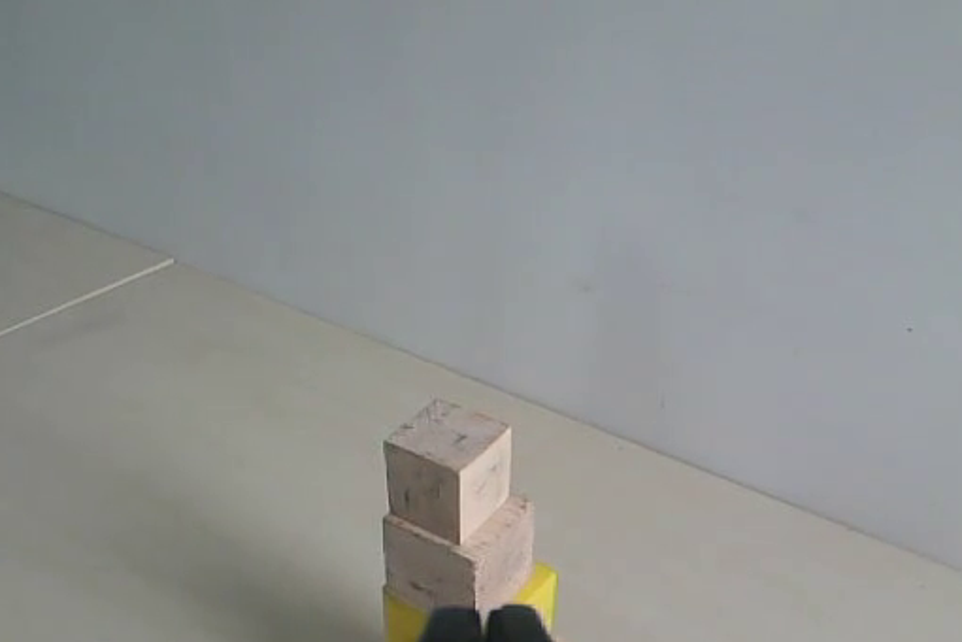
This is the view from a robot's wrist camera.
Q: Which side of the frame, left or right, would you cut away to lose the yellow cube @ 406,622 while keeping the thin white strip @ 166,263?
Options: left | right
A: right
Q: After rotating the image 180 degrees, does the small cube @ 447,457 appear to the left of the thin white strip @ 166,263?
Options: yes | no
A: yes
